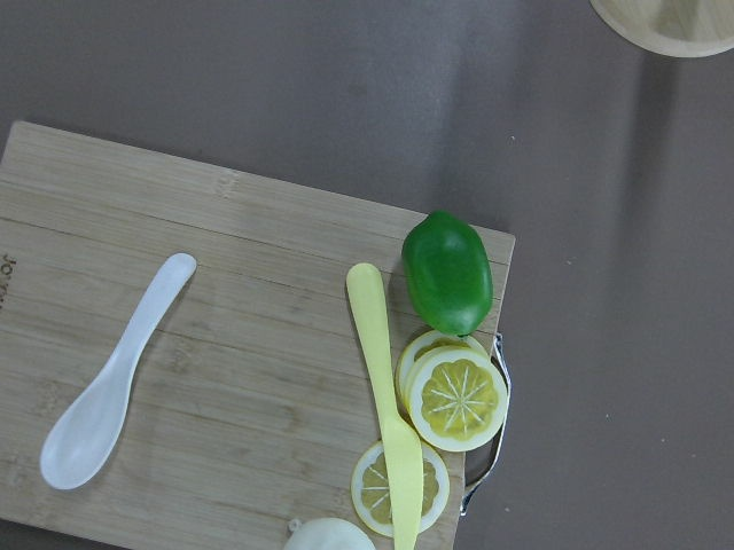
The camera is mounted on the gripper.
the surface at (204, 272) z-depth - 332mm
the surface at (357, 307) ↔ the surface at (281, 29) distance - 200mm
distance the surface at (150, 89) to the surface at (545, 197) - 275mm
